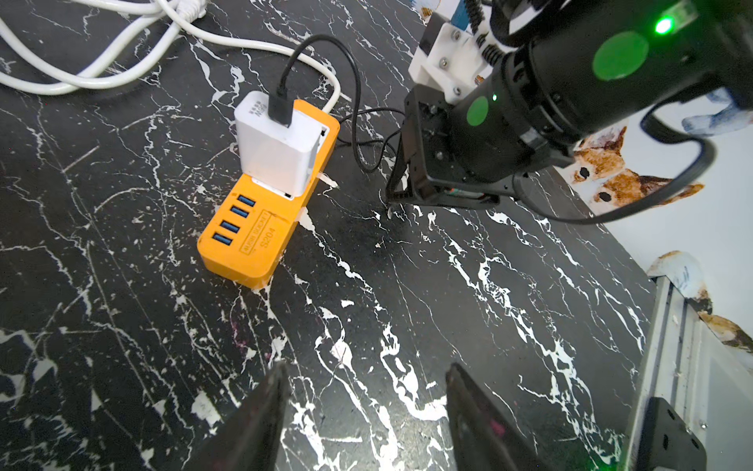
[request] Please tell me how far I should go up or down in the end effector's frame to center on the orange power strip seen at (260, 220). Give it in cm.
[reply] Up by 0.7 centimeters
[request] In gripper-forward terms, how far away is the orange power strip seen at (260, 220) from the tips? Give it in cm.
[reply] 11.1 centimeters
[request] Which horizontal and vertical shift centers the end effector on the white charger seen at (277, 143)? Give it in cm.
[reply] Left by 5.6 centimeters; up by 5.9 centimeters
